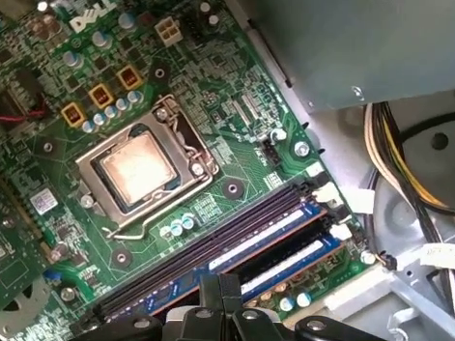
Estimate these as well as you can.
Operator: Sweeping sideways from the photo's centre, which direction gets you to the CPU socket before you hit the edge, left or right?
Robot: Left.
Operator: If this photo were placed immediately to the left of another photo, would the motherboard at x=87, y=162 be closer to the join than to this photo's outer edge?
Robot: No.
